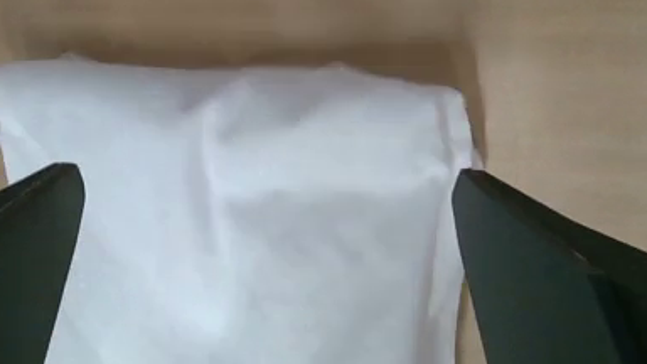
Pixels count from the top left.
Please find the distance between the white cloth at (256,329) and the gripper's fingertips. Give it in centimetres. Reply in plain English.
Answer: It measures 19.3 cm.
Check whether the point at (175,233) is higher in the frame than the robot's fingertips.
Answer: No.
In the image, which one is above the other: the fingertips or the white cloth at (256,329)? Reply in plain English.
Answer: In the image, the fingertips are above the white cloth at (256,329).
